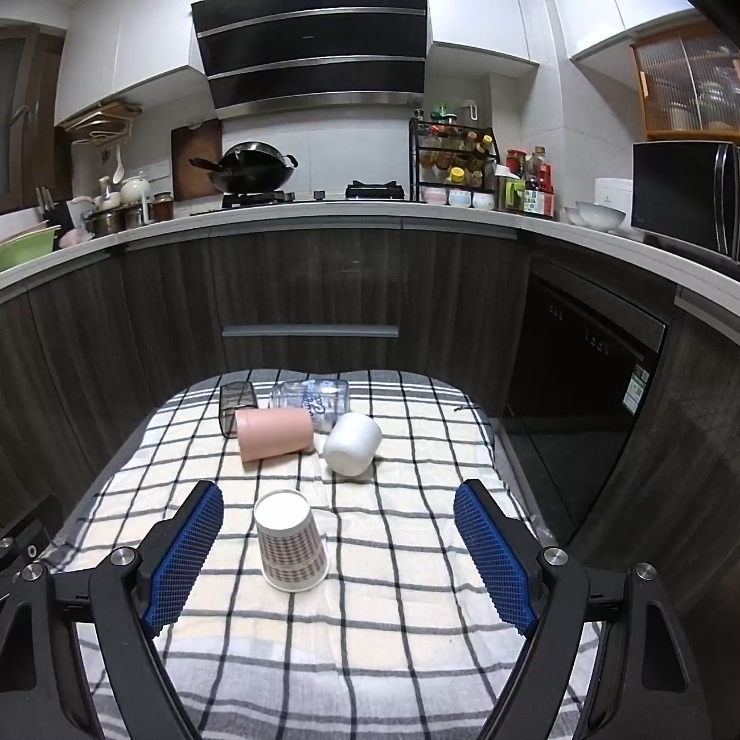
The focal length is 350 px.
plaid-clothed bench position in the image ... 390,626
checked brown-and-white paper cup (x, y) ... 290,546
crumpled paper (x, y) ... Not visible.
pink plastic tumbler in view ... Yes.
